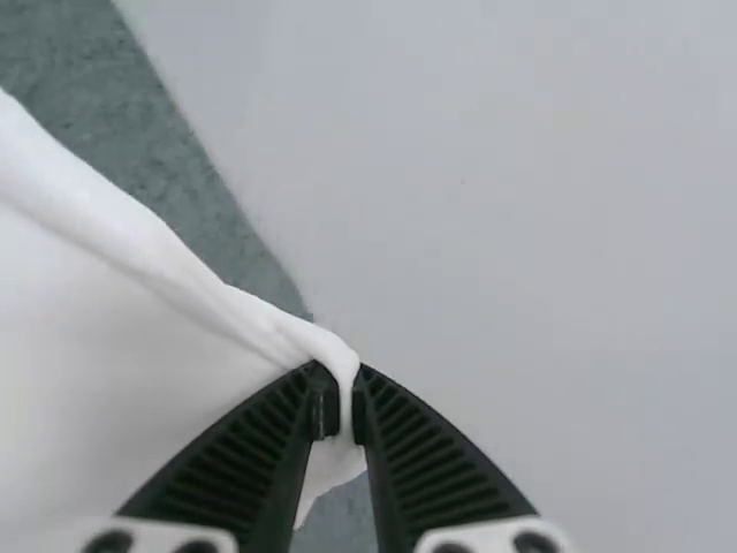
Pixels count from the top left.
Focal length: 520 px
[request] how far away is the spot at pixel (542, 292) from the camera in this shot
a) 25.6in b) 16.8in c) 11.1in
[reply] c
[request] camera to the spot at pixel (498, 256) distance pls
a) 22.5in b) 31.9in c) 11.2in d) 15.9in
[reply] c
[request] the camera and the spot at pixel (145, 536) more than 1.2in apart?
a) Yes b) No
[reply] a
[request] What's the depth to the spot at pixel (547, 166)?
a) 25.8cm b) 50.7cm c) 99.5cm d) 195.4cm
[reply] a
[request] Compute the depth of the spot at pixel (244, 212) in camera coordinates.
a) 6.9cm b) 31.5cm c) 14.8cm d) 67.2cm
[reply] b
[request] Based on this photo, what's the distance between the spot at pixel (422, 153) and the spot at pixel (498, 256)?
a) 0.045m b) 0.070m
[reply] b
